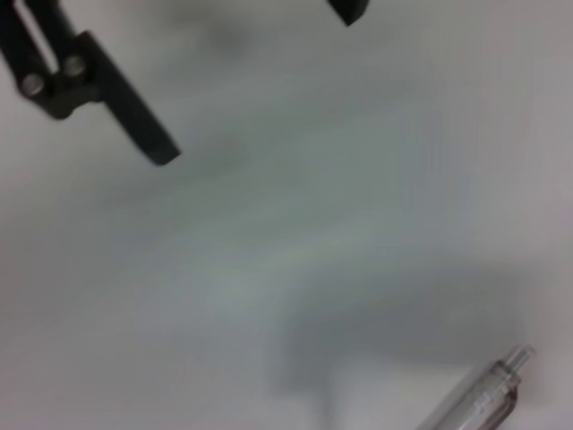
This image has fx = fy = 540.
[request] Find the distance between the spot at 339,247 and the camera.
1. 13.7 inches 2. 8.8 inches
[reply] 2
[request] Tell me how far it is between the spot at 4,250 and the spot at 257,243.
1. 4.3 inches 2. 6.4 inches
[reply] 1
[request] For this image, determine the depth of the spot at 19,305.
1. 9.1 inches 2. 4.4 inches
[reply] 1
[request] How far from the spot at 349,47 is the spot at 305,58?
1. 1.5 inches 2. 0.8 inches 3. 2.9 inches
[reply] 2
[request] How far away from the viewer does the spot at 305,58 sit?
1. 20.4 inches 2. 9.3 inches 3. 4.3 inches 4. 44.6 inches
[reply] 2
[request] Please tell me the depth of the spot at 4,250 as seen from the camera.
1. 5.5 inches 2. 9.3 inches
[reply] 2
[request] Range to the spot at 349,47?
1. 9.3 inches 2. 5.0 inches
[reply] 1
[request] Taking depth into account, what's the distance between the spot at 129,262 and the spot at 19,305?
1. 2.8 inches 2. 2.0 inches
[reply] 2
